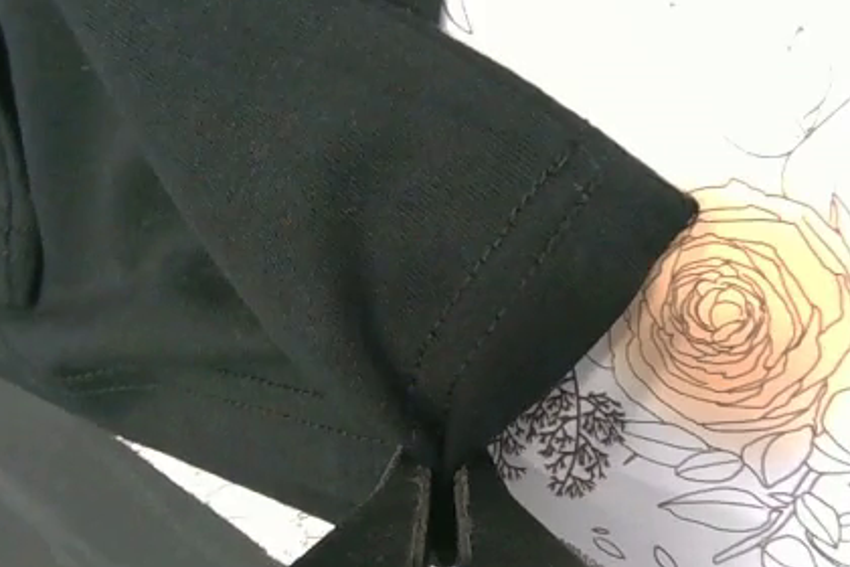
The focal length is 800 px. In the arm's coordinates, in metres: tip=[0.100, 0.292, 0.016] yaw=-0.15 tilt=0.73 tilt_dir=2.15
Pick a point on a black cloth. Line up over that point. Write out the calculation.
Black cloth: pixel (144, 114)
Where the gripper would land: (459, 440)
Offset right in the picture ≈ -0.061 m
Offset up in the picture ≈ 0.058 m
Picture right, in the arm's axes = (cos(yaw), sin(yaw)) = (cos(-0.15), sin(-0.15)) = (0.989, -0.149)
Picture up, in the arm's axes = (-sin(yaw), cos(yaw)) = (0.149, 0.989)
Move = offset right * picture right + offset up * picture up = -0.061 * (0.989, -0.149) + 0.058 * (0.149, 0.989) = (-0.052, 0.066) m
Goal = tip + move = (0.100, 0.292) + (-0.052, 0.066) = (0.048, 0.358) m
Length of the move = sqrt((-0.052)^2 + 0.066^2) = 0.084 m
Lined up before moving (within 0.02 m)? 0.084 >= 0.02, so no
